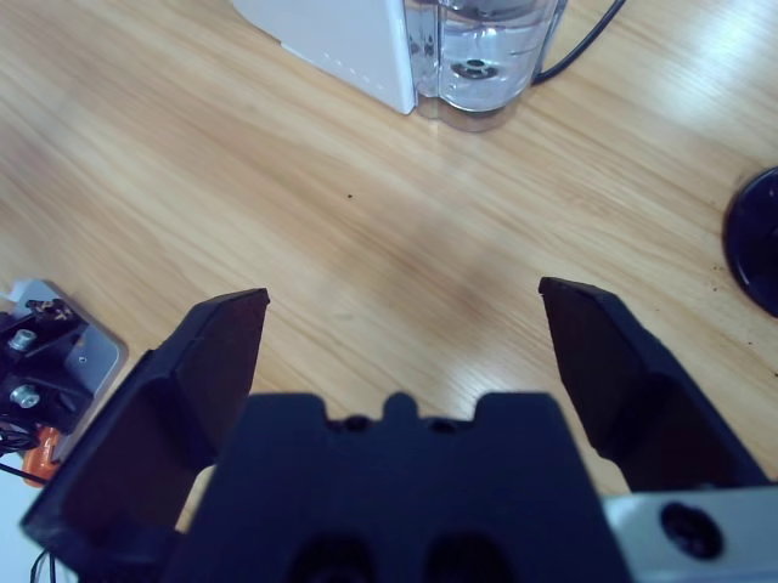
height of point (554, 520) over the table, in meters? 0.215 m
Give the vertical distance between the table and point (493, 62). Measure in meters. 0.066 m
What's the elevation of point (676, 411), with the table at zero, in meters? 0.183 m
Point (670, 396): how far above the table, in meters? 0.182 m
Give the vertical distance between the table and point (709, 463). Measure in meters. 0.191 m
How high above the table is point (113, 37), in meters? 0.000 m
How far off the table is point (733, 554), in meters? 0.212 m
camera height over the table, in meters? 0.260 m
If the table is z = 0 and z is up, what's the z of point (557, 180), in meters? 0.000 m
